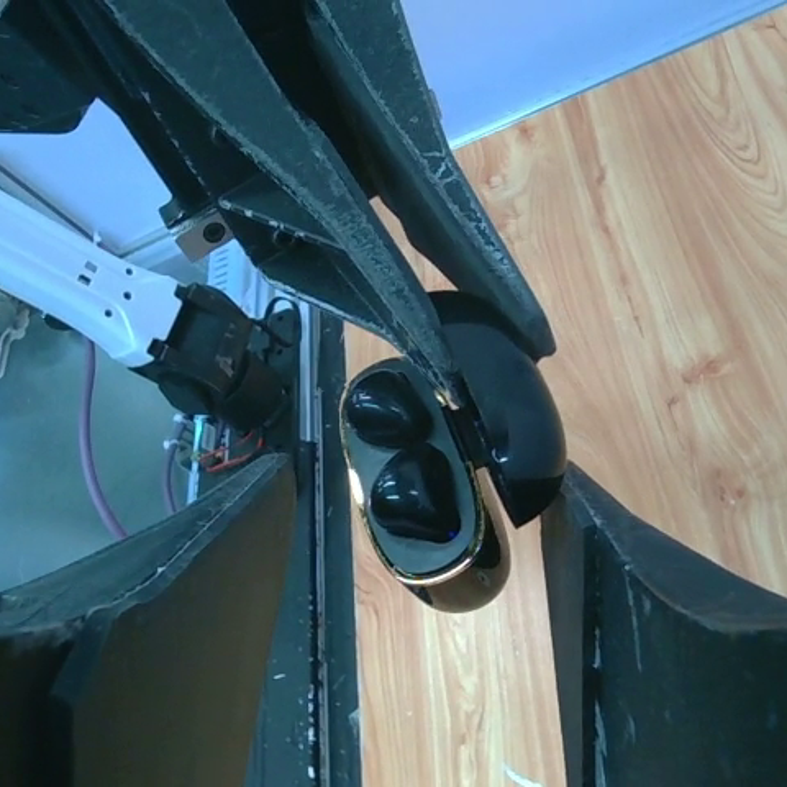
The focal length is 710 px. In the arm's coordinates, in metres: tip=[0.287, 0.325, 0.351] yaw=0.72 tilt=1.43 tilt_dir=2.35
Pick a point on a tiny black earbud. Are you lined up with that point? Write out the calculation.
Tiny black earbud: pixel (387, 413)
Where the gripper would land if lowered vertically: (407, 474)
Error right in the image ≈ 0.003 m
Error up in the image ≈ 0.007 m
Image right, in the arm's axes = (cos(yaw), sin(yaw)) = (cos(0.72), sin(0.72)) = (0.752, 0.659)
Image up, in the arm's axes = (-sin(yaw), cos(yaw)) = (-0.659, 0.752)
Move = error right · image right + error up · image up = 0.003 · (0.752, 0.659) + 0.007 · (-0.659, 0.752) = (-0.002, 0.007) m
Goal = tip + move = (0.287, 0.325) + (-0.002, 0.007) = (0.285, 0.332) m
Distance to move = √((-0.002)² + 0.007²) = 0.007 m
Lined up (within 0.02 m)? 0.007 < 0.02, so yes
